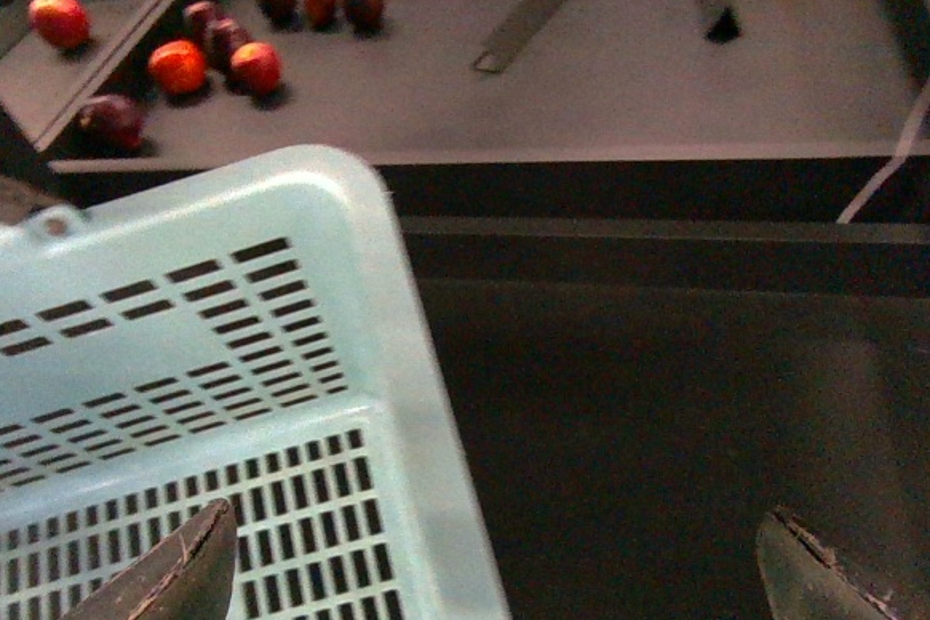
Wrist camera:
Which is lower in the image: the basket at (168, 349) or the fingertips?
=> the fingertips
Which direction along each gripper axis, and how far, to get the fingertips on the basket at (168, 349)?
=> left 14.3 cm, down 7.0 cm, forward 20.0 cm
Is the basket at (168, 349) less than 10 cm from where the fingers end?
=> no
